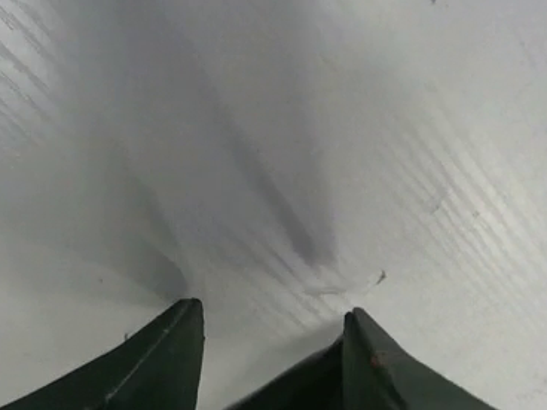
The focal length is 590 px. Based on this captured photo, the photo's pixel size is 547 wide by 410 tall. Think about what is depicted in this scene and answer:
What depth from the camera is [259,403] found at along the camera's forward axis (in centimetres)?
17.9

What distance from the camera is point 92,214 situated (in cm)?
13.5

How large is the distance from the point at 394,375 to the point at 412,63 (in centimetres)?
6.9

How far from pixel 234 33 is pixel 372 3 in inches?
1.12

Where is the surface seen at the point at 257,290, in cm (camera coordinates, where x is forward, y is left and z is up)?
(15.5, 0.4, -2.3)

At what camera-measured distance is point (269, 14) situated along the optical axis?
0.118 meters

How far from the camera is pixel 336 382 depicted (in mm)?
177

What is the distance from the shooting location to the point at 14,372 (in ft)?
0.512

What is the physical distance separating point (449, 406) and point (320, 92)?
0.240 feet

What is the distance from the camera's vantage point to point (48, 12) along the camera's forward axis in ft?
0.367

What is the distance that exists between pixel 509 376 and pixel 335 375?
0.211 feet

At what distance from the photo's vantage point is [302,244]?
14.9 centimetres

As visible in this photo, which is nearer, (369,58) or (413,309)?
(369,58)

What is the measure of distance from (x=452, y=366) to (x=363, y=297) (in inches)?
1.89

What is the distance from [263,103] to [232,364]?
8.0cm

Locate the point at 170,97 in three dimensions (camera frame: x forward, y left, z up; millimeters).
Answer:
(124, 21, 22)

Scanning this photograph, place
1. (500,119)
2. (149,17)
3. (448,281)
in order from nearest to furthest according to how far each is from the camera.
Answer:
(149,17) < (500,119) < (448,281)

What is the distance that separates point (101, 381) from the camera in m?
0.091

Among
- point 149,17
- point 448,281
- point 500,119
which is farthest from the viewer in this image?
point 448,281

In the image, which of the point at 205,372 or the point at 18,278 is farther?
the point at 205,372

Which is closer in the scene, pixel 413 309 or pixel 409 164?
pixel 409 164

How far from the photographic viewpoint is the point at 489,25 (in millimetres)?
127

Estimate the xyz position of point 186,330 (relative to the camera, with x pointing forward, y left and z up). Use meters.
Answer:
(0.125, 0.019, -0.027)
